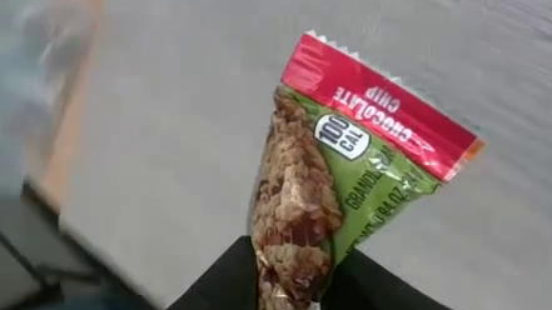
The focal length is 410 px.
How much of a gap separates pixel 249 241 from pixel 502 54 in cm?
15.9

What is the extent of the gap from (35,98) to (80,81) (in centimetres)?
3.9

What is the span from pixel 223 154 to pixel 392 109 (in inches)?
7.59

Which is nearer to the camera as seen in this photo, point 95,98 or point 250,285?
point 250,285

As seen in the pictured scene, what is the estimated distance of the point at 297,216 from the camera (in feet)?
0.270

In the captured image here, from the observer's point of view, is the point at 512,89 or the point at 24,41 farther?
the point at 24,41

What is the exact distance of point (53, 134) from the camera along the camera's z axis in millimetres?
339

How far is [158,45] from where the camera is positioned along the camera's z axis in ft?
0.890

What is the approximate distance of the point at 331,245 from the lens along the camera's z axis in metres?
0.084

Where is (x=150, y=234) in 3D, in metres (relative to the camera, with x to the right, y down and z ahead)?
(-0.100, 0.064, 0.316)

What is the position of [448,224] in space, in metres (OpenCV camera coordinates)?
(0.091, 0.037, 0.218)

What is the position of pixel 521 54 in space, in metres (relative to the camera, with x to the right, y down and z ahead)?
(0.108, -0.044, 0.190)

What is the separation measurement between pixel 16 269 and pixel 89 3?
31.1cm

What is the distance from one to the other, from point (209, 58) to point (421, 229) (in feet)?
0.527

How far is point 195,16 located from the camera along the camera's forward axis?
254 mm

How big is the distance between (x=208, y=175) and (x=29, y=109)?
163 millimetres

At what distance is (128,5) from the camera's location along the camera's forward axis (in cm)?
27.5

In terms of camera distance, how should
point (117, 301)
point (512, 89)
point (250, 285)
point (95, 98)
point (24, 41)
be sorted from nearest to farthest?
point (250, 285), point (512, 89), point (24, 41), point (95, 98), point (117, 301)

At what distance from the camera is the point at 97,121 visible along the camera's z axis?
313 millimetres

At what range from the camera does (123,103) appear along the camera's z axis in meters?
0.297

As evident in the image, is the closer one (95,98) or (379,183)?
(379,183)

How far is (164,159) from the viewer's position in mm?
292

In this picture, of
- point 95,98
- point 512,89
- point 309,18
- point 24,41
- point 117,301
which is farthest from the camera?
point 117,301
